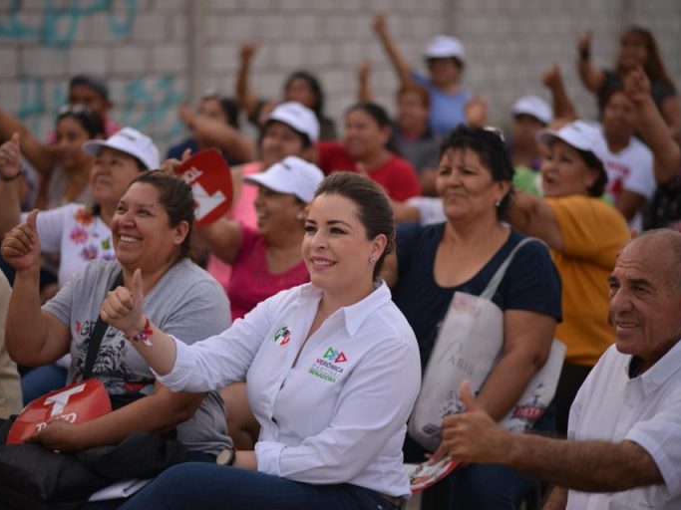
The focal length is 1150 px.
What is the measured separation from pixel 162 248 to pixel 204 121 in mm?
3229

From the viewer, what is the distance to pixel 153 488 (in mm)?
3367

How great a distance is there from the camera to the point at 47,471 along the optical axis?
3.65 m

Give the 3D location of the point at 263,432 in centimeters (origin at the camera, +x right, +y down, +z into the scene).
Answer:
(-24, 57, 366)

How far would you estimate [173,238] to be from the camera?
4146 mm

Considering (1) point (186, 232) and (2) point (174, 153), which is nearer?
(1) point (186, 232)

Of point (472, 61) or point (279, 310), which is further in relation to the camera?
point (472, 61)

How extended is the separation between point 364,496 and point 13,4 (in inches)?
236

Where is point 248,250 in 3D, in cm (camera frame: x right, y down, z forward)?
(-43, -2, 539)

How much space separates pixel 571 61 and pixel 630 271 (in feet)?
40.6

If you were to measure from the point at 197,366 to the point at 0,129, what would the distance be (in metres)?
3.11

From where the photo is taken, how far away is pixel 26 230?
396 centimetres

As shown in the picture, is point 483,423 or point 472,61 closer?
point 483,423

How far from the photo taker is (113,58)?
9.16m

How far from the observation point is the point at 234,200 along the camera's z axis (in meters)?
6.35

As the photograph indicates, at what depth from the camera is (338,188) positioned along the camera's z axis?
3717 mm

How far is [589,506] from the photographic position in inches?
133

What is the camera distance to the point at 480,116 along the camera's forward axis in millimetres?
6325

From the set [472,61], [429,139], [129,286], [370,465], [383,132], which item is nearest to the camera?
[370,465]

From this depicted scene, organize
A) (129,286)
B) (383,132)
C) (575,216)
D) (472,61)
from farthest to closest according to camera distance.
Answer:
(472,61)
(383,132)
(575,216)
(129,286)

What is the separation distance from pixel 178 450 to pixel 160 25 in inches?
248

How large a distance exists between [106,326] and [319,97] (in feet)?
14.9

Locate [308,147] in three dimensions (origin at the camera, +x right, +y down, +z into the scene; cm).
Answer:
(-19, -63, 678)
